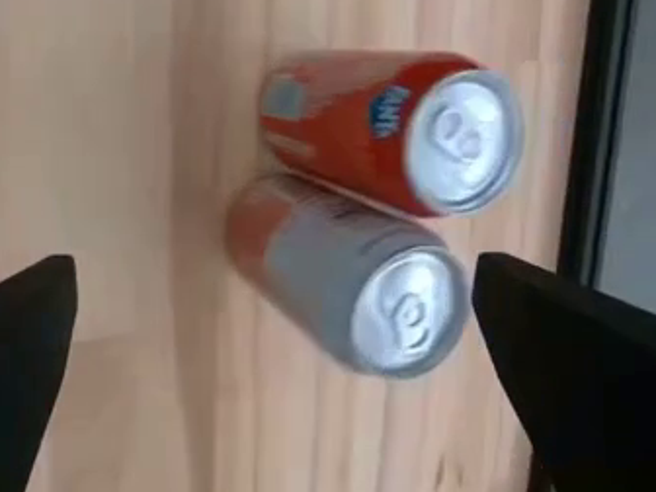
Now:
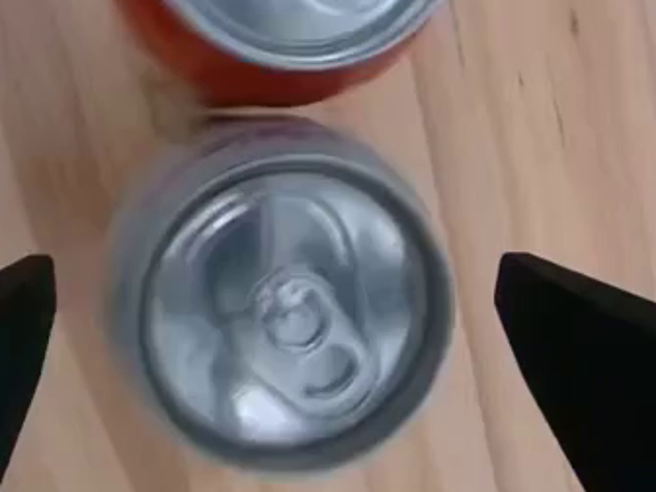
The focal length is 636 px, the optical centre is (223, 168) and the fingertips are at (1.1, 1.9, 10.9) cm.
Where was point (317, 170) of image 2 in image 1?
[431, 252]
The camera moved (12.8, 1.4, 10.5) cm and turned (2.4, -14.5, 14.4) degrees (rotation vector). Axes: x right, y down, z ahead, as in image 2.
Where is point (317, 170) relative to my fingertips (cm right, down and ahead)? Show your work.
Same point in image 1: (431, 252)
Lens distortion: small
With the camera's turn undone = (431, 252) rotated by (-2.4, 14.5, -14.4) degrees = (651, 208)
Disparity in x = 651 - 317 = 334 px
Pixels from centre = 651 - 223 = 428 px
Depth = (focal length * move right - pixels from centre * move ahead) / disparity = (636 * 12.8 - 428 * 10.5) / 334 = (8140.8 - 4494) / 334 = 3646.8 / 334 = 10.9 cm
Right of the camera = (x - centre x) * depth / focal length = (317 - 223) * 10.9 / 636 = 1.6 cm
Down from the camera = (y - centre y) * depth / focal length = (170 - 168) * 10.9 / 636 = 0.0 cm
From the fingertips = (right, down, depth) - fingertips = (1.6, 0.0, 10.9) - (1.1, 1.9, 10.9) = (0.5, -1.9, 0.0) cm
Between the fingers? maybe
